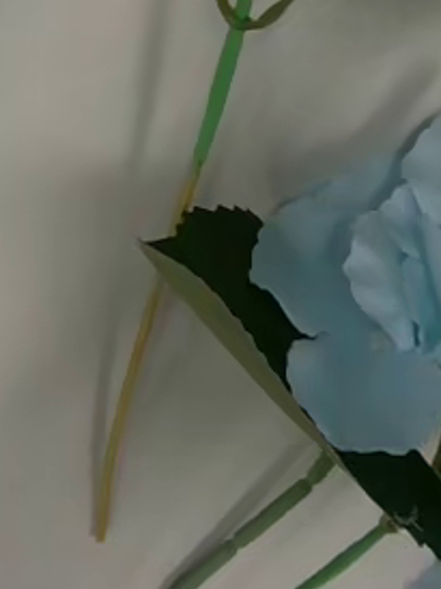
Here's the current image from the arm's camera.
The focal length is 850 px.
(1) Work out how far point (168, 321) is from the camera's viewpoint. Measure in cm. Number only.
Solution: 22.4
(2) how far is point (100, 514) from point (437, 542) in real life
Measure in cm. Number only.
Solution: 12.2
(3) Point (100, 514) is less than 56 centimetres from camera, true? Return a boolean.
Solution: True
